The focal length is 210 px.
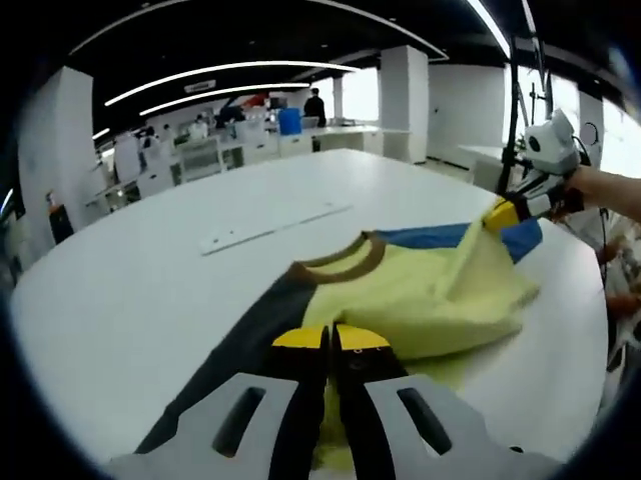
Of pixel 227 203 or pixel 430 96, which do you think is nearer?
pixel 227 203

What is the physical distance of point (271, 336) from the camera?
0.17m

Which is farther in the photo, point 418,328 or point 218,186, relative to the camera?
point 218,186

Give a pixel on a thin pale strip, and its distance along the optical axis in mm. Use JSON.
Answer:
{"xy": [270, 229], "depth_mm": 350}

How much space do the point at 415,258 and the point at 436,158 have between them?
4991 millimetres

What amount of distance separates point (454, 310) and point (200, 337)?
9.47 inches

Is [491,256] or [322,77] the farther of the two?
[322,77]

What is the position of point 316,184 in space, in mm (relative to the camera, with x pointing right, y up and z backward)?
(-32, 135, -545)

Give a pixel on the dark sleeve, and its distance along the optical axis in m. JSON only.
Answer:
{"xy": [240, 350], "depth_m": 0.157}

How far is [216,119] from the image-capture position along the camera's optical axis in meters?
4.52

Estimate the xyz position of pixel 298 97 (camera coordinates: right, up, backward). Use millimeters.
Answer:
(-1019, 4658, -5995)

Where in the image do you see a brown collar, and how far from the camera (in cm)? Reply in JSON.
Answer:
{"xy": [351, 262], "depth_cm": 26.3}

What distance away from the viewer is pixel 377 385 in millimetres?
56

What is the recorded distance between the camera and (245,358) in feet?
0.49

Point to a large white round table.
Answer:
(120, 271)

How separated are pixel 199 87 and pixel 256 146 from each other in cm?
462.0

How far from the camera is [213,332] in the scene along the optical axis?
0.18 metres

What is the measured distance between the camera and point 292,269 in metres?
0.25

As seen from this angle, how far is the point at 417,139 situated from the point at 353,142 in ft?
5.99

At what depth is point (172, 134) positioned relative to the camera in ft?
13.50

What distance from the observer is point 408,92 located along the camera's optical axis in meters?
3.18
